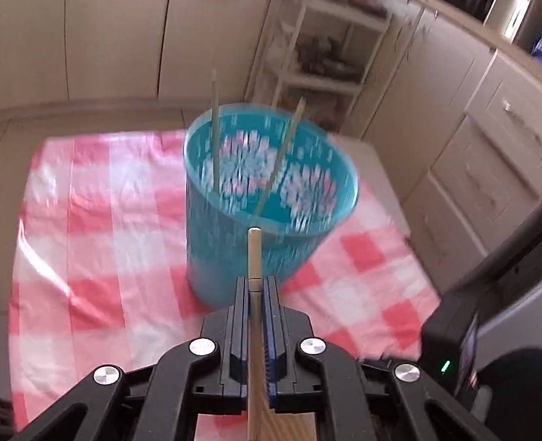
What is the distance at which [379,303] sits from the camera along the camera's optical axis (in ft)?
1.165

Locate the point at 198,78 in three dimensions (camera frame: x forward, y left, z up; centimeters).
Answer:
(110.3, 28.1, 56.2)

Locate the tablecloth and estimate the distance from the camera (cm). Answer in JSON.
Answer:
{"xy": [93, 243], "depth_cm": 29.5}

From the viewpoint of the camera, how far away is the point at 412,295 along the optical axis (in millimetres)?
373

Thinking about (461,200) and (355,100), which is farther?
(355,100)

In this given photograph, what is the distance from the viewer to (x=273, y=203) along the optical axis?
31.1 centimetres

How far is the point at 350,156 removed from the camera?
2.812 feet

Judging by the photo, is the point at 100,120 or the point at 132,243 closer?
the point at 132,243

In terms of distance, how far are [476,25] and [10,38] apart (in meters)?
1.513

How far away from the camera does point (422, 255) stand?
3.075 feet

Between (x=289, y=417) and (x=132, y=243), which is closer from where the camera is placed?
(x=289, y=417)

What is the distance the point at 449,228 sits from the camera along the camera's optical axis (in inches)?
32.70

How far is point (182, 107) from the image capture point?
1192 mm

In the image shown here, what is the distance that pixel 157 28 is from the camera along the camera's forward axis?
876 mm

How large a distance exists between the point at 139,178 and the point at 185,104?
3.073ft

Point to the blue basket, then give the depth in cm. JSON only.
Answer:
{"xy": [233, 263], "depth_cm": 21.8}

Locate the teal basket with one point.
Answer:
(270, 202)

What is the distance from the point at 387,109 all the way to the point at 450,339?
3.398 feet

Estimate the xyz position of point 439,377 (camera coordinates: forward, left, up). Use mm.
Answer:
(155, -107, -99)

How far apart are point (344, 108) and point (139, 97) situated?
33.06 inches
